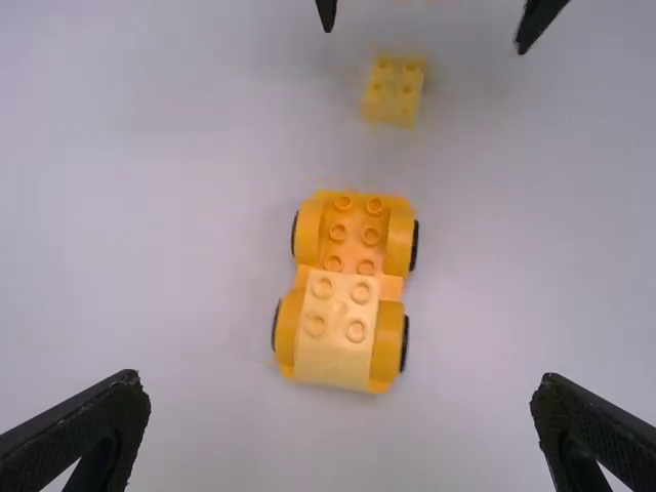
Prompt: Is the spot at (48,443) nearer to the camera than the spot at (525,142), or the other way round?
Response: The spot at (48,443).

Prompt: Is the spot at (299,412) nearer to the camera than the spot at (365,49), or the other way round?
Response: The spot at (299,412).

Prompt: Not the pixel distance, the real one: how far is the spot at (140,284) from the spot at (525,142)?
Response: Roughly 230 millimetres.

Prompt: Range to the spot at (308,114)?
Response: Roughly 246 millimetres.

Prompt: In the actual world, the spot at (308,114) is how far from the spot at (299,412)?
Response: Roughly 170 millimetres.

